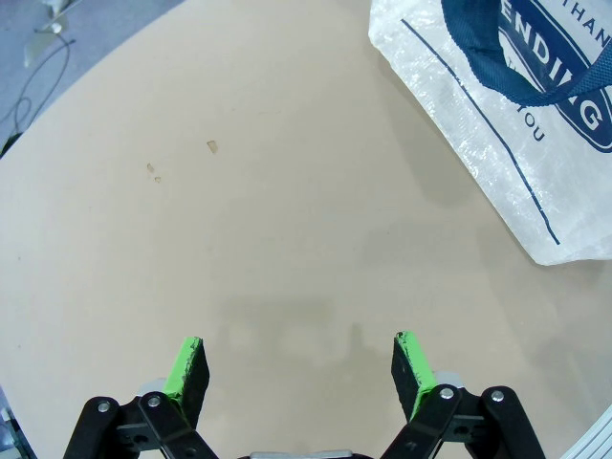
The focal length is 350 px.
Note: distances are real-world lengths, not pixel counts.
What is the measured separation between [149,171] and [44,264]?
0.159 metres

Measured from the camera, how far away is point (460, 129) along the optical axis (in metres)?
0.258

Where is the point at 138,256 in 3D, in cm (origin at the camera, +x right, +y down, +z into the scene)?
(-14.2, 1.8, 28.6)

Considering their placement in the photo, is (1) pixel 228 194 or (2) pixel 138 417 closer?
(2) pixel 138 417

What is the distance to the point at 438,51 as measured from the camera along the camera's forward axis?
9.90 inches

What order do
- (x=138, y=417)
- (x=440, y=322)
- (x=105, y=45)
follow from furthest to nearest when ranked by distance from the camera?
1. (x=105, y=45)
2. (x=440, y=322)
3. (x=138, y=417)

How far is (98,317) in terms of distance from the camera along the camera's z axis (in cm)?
28.1

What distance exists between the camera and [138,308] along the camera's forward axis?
0.278m

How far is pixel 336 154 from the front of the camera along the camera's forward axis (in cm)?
27.9

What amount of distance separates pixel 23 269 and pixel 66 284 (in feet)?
0.254

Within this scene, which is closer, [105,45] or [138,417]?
[138,417]

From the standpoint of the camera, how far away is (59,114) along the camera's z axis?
13.01 inches

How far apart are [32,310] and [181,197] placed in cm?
21.8

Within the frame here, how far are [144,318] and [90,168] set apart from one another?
16.6 centimetres

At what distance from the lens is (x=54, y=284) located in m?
0.293

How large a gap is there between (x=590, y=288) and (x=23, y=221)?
1.919 feet

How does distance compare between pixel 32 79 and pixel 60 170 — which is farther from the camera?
pixel 32 79

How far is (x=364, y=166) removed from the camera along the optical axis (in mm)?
272

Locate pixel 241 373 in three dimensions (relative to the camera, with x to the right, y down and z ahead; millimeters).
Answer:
(-45, 108, 257)

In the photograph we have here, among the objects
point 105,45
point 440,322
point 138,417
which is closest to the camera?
point 138,417

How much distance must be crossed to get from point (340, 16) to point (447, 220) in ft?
0.750

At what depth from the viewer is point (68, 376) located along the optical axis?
0.903 feet

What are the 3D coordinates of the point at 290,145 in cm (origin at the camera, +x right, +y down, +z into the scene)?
(-0.7, -7.7, 28.6)
